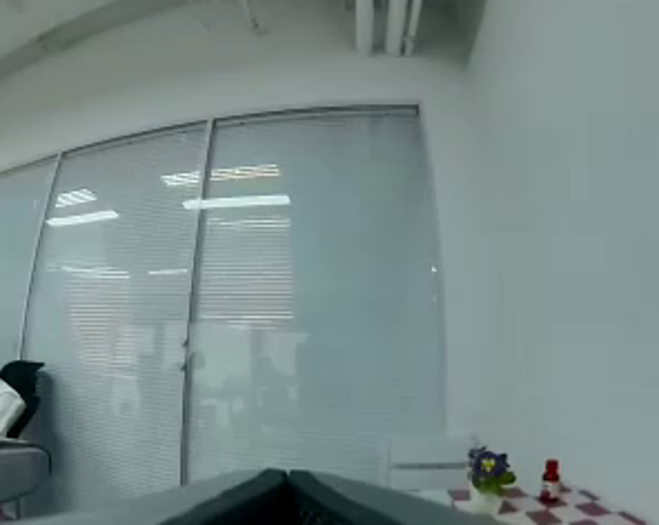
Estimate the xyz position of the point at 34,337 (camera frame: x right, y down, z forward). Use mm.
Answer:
(-1652, 380, 1434)

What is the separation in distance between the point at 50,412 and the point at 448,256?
2140 millimetres

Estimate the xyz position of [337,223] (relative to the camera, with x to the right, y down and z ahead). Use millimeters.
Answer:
(36, -174, 1504)

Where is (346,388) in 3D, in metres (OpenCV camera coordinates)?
(0.074, 0.503, 1.289)

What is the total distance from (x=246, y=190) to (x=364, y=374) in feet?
3.33

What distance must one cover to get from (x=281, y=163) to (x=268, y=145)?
13.8cm

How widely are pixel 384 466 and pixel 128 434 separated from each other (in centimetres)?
116.2

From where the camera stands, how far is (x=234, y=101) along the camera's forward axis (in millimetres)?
1757

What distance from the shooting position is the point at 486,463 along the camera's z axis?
2.074 ft

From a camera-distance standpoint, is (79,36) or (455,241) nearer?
(455,241)

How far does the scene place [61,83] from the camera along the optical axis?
6.633 ft

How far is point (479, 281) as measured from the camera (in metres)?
1.37

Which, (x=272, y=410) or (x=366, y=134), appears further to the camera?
(x=366, y=134)

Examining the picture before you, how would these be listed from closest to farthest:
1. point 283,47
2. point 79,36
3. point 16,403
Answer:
point 16,403 → point 283,47 → point 79,36

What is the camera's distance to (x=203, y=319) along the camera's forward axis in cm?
140.8

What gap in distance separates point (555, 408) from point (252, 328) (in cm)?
115.0

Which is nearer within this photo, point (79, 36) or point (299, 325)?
point (299, 325)

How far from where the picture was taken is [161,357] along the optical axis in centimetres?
135.8

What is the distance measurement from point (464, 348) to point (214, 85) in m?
1.90

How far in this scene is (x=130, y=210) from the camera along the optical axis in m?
1.61

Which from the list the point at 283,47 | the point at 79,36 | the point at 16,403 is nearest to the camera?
the point at 16,403

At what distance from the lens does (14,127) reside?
6.416 ft

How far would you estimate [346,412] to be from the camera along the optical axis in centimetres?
125.8
